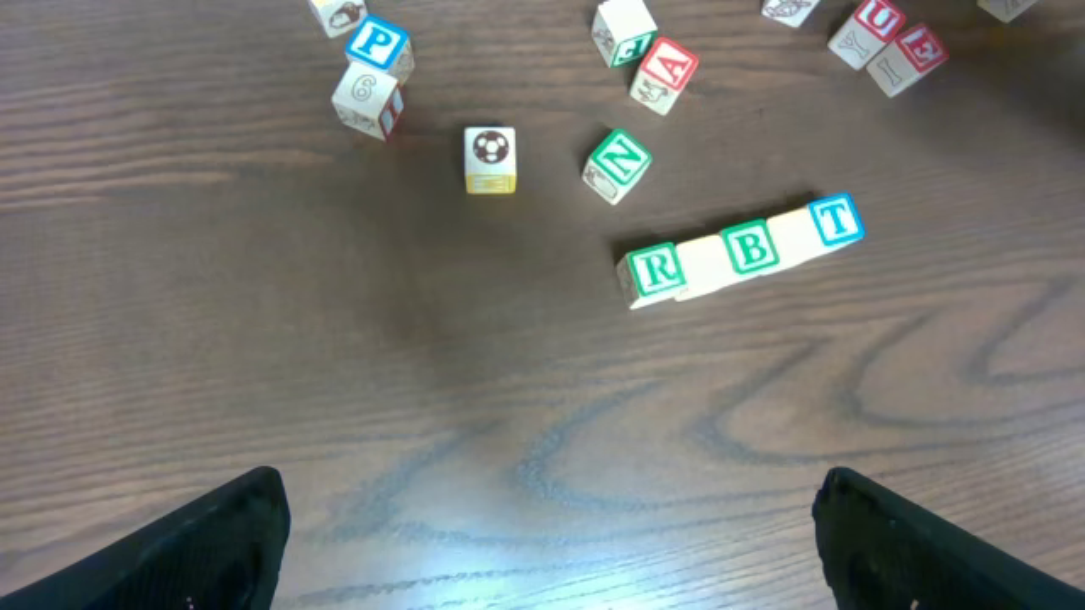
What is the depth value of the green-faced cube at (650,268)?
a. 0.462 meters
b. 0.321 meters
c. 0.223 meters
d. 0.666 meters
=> b. 0.321 meters
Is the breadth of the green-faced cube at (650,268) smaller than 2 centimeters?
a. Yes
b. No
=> b. No
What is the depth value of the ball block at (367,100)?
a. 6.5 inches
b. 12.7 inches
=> b. 12.7 inches
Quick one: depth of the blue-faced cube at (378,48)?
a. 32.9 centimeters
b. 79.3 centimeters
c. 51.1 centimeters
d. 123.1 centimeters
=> a. 32.9 centimeters
